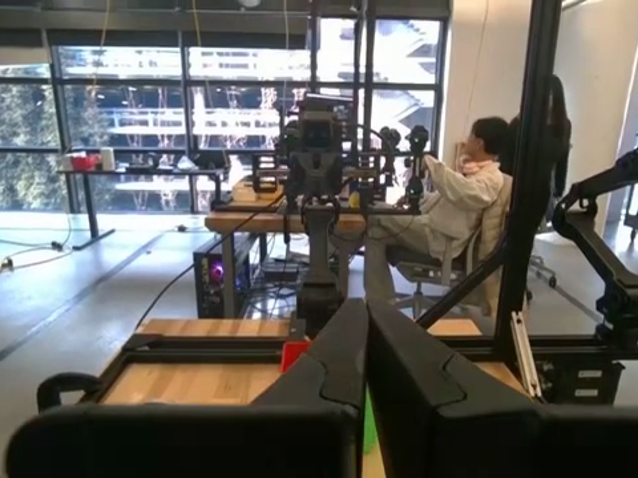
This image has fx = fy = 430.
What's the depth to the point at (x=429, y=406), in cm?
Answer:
6.0 cm
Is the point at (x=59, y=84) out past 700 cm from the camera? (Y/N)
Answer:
N
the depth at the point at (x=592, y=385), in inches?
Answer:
32.3 in
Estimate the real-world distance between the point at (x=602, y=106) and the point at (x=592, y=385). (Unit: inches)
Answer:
151.5 in
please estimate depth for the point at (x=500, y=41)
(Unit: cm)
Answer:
375.4 cm
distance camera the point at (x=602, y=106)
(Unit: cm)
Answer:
375.8 cm
